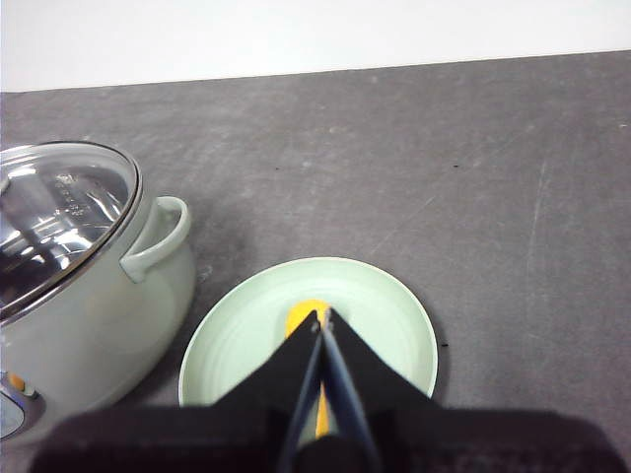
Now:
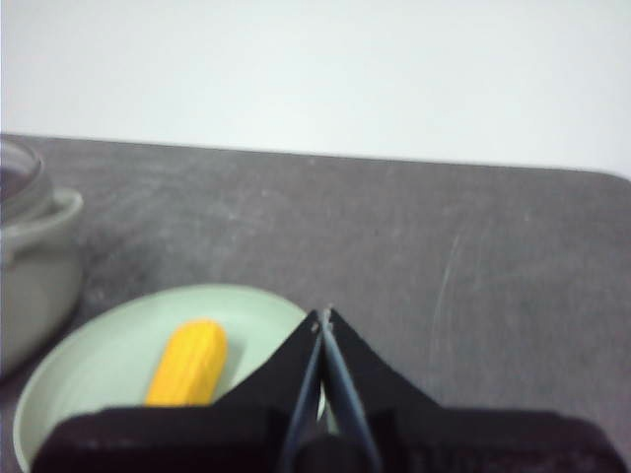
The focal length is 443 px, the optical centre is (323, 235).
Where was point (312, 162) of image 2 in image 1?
[374, 79]
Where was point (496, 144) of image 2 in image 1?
[583, 29]
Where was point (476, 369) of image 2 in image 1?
[574, 320]
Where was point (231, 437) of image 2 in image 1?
on the gripper
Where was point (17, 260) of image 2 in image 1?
[146, 273]
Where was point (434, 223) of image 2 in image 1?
[517, 146]
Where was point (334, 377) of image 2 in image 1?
on the gripper
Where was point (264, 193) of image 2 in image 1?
[332, 130]
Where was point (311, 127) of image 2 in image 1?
[368, 38]
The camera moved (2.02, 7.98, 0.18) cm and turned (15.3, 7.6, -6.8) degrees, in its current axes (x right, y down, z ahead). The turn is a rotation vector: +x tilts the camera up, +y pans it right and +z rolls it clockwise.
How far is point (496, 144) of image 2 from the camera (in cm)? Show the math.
In image 1: (583, 29)
Lens distortion: small
With the camera's turn undone = (583, 29) rotated by (-15.3, -7.6, 6.8) degrees = (507, 192)
Parallax in y = 192 − 144 = 48 px
Pixels from centre = 192 − 235 = -43 px
Depth = (focal length × move down − pixels from centre × move ahead) / parallax = (443 × 7.98 − (-43) × 0.18) / 48 = (3535.14 − (-7.74)) / 48 = 3542.88 / 48 = 73.8 cm
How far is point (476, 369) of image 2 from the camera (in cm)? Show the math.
In image 1: (574, 320)
Lens distortion: small
With the camera's turn undone = (574, 320) rotated by (-15.3, -7.6, 6.8) degrees = (502, 470)
Parallax in y = 470 − 369 = 101 px
Pixels from centre = 470 − 235 = 235 px
Depth = (focal length × move down − pixels from centre × move ahead) / parallax = (443 × 7.98 − 235 × 0.18) / 101 = (3535.14 − 42.3) / 101 = 3492.84 / 101 = 34.6 cm
